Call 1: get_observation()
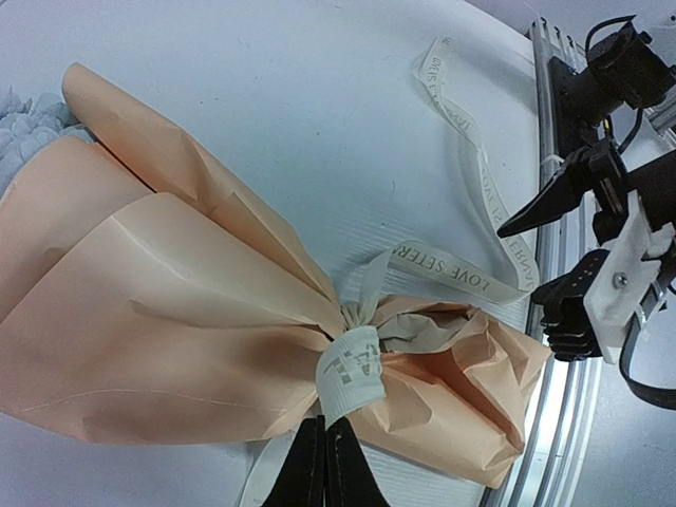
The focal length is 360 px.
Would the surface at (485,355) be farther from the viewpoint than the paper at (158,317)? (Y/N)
Y
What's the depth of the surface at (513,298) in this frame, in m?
It's roughly 0.27 meters from the lens.
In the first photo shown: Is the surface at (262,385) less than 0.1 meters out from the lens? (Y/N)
N
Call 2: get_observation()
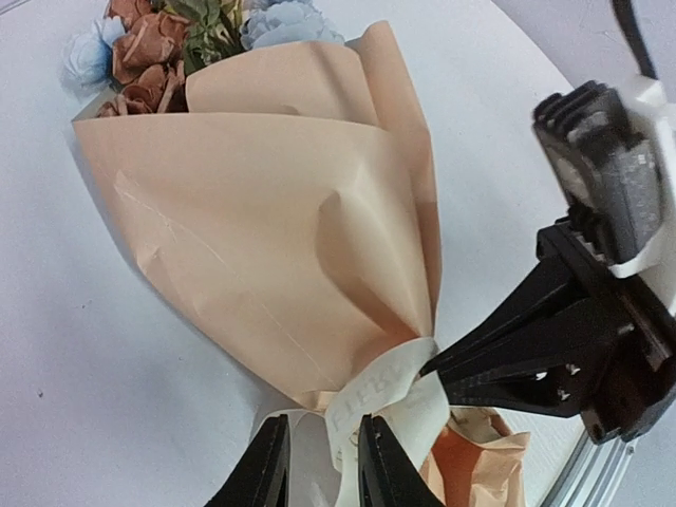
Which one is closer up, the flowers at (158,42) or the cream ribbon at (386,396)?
It looks like the cream ribbon is nearer.
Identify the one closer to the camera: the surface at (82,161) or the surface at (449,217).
Should be the surface at (82,161).
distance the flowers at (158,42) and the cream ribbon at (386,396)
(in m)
It's about 0.24 meters.
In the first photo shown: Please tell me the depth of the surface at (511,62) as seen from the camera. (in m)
Around 0.39 meters.
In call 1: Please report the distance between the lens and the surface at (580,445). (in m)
The surface at (580,445) sits about 0.23 meters away.
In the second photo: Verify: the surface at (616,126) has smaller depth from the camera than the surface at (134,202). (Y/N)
Y
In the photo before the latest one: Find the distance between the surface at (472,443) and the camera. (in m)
The camera is 0.17 meters from the surface at (472,443).
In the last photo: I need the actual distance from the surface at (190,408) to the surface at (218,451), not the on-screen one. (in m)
About 0.03 meters, straight-line.
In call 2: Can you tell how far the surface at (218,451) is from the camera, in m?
The surface at (218,451) sits about 0.18 meters away.
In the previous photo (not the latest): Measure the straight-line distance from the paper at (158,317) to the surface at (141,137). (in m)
It comes to 0.11 meters.
